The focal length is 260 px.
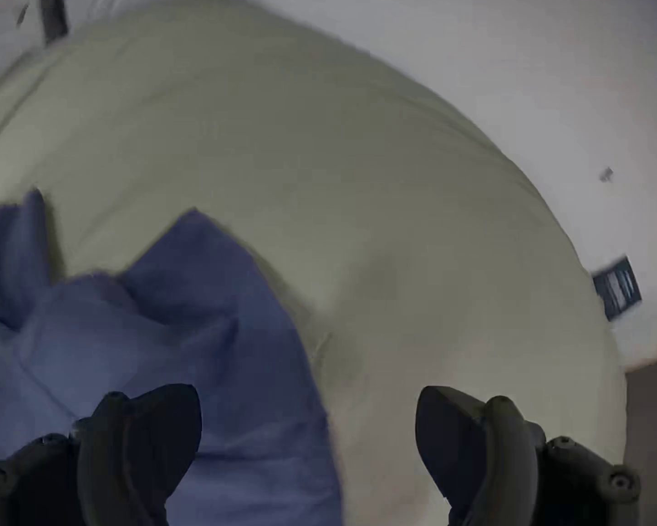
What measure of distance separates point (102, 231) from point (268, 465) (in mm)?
205

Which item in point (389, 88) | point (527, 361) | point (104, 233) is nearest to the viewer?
point (104, 233)

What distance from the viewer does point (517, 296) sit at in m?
0.266

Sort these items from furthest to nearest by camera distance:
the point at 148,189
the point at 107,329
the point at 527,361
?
the point at 527,361 → the point at 148,189 → the point at 107,329

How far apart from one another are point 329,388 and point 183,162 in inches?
8.64

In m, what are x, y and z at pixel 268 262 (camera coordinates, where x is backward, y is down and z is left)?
(-0.181, 0.000, 0.043)

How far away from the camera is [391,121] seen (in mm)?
341

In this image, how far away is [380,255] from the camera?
218 millimetres

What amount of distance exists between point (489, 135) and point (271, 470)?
747mm

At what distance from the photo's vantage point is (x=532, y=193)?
45.0 cm

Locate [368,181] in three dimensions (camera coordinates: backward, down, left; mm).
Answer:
(-256, -83, -42)

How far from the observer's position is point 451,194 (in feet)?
0.990

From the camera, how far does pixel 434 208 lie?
10.81 inches

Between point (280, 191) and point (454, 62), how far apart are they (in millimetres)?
624

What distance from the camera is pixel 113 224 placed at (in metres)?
0.152

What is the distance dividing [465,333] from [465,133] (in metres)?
0.423

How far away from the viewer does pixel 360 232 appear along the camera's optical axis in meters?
0.222

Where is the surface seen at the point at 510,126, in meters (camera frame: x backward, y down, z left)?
(-0.481, -0.335, -0.452)

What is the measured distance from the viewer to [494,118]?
1.630 ft

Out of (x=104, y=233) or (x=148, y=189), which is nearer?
(x=104, y=233)

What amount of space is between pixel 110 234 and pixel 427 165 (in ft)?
1.160

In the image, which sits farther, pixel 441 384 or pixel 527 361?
pixel 527 361
